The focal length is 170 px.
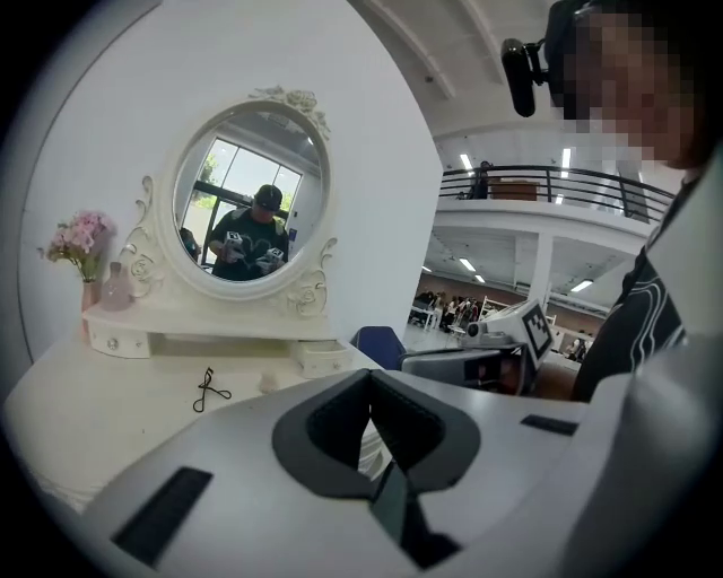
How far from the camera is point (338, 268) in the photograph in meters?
0.702

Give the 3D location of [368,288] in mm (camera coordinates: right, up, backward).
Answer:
(18, -6, -850)

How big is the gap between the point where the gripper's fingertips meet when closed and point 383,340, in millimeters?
881

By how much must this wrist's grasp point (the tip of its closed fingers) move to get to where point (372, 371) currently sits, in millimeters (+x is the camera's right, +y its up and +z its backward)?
(-4, -1, 7)

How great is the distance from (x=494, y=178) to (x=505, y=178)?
0.229 meters

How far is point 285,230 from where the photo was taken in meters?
0.523

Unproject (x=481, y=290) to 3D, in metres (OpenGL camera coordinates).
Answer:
(3.599, -0.107, -4.692)

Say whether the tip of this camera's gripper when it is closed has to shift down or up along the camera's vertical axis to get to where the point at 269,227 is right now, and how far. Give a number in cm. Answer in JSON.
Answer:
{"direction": "up", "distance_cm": 24.6}

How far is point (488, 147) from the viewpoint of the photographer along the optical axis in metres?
2.673

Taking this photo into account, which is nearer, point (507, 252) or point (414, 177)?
point (414, 177)

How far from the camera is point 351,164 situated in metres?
0.617

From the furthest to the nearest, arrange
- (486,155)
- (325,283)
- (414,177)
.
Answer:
1. (486,155)
2. (414,177)
3. (325,283)

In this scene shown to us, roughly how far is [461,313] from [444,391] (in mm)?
5444

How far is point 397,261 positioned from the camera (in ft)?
3.143

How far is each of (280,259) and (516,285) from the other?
5940 mm

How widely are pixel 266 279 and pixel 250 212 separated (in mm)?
215

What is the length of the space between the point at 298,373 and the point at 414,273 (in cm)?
90.6

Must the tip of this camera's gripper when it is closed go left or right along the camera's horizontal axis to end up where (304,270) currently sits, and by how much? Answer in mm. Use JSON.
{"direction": "left", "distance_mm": 213}

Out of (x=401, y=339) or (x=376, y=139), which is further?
(x=401, y=339)

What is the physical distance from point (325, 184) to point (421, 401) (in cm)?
65.4

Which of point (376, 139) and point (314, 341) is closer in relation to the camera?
point (314, 341)

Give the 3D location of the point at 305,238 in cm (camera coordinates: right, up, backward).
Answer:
(-20.9, 17.0, -56.8)

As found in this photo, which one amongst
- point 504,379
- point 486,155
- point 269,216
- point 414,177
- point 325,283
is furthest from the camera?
point 486,155

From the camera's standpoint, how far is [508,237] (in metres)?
2.531

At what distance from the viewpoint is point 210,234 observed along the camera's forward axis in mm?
379

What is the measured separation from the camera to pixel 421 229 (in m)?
1.069

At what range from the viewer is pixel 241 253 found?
17.61 inches
